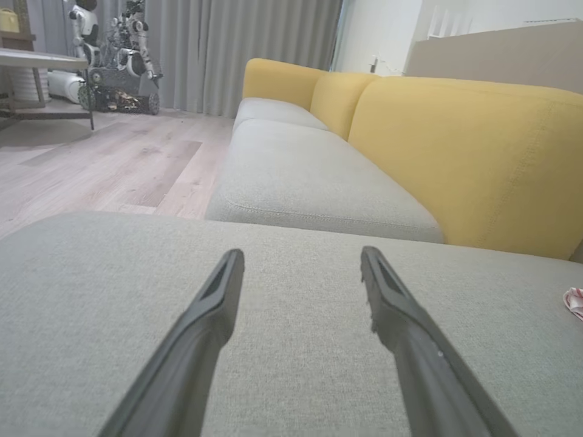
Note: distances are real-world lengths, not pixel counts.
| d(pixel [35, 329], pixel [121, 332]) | 2.7 inches |
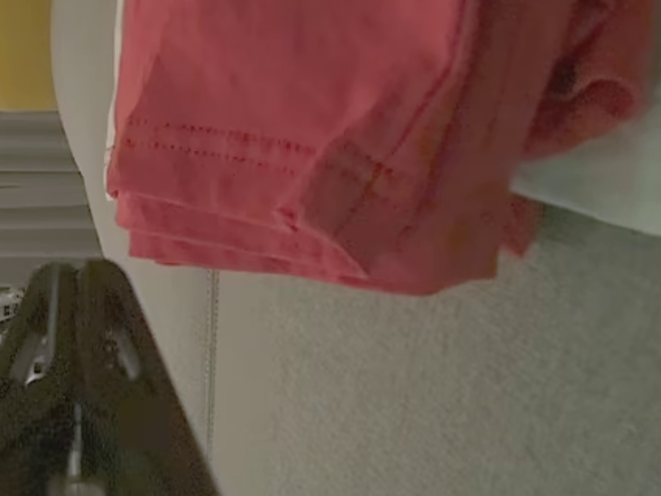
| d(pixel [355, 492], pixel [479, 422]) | 3.1 inches |
